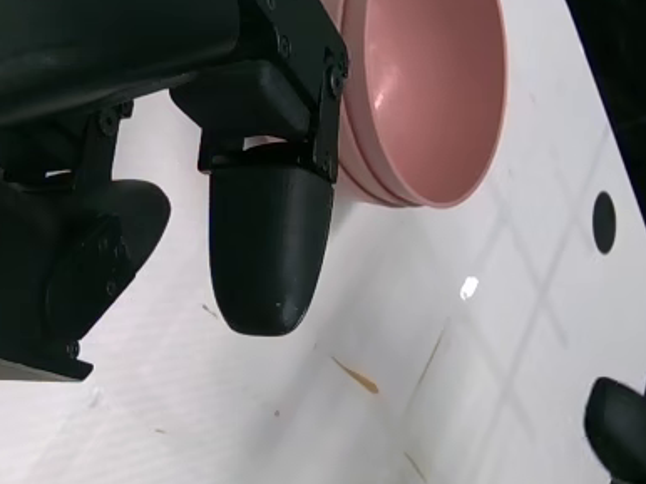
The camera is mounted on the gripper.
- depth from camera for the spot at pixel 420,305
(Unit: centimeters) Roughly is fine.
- ~42 cm
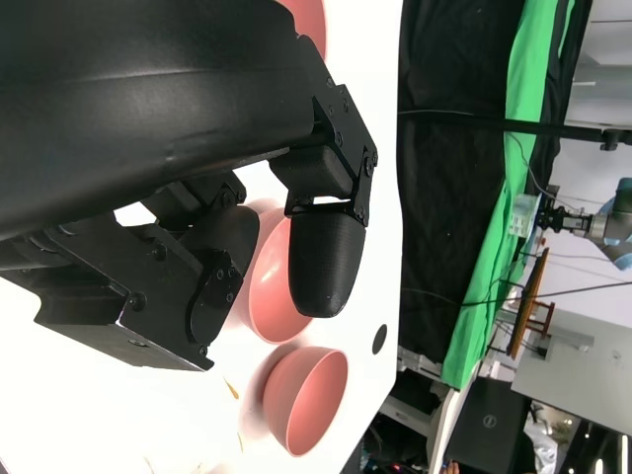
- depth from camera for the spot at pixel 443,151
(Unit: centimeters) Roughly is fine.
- ~89 cm
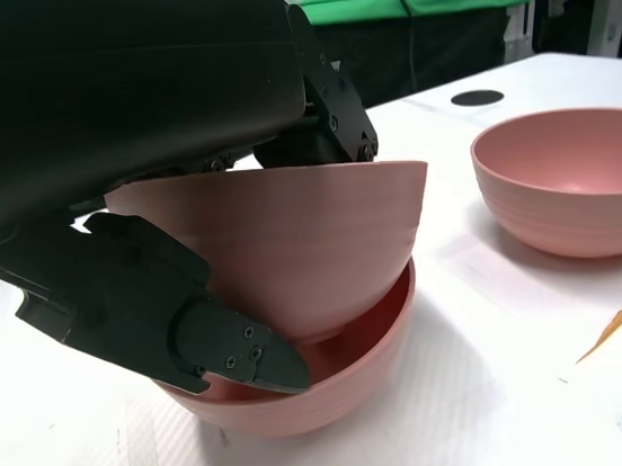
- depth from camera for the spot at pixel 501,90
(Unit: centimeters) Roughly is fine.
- ~53 cm
